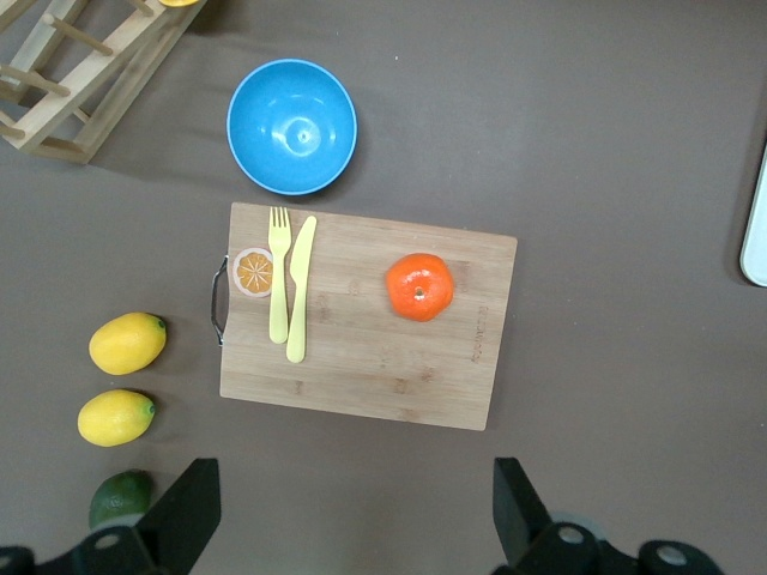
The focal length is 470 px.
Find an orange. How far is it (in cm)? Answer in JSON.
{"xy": [420, 280], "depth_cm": 48.0}
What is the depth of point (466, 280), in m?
0.536
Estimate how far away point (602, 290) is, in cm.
54.6
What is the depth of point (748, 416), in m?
0.567
